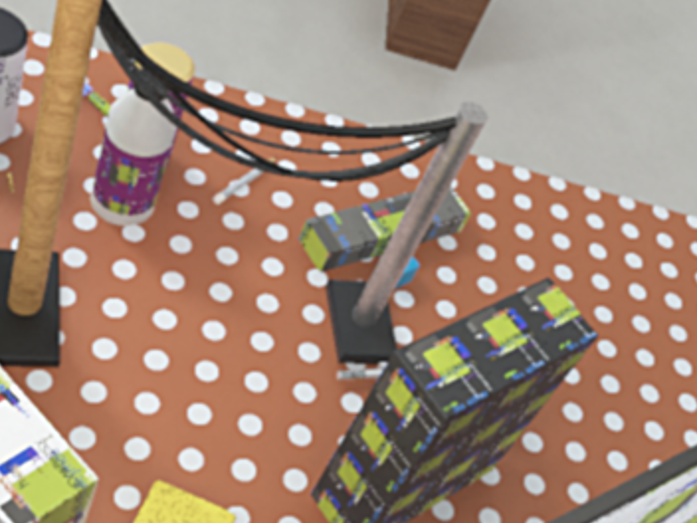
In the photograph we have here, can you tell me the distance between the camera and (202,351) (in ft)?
3.502

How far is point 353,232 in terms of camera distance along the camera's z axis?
1164mm

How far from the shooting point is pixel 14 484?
0.859 meters

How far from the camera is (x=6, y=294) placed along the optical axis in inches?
40.43

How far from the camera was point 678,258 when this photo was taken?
133.3 cm

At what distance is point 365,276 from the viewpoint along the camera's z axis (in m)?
1.177

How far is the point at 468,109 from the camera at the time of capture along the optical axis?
92.1 cm

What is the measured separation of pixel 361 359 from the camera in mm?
1101

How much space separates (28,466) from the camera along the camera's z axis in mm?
870
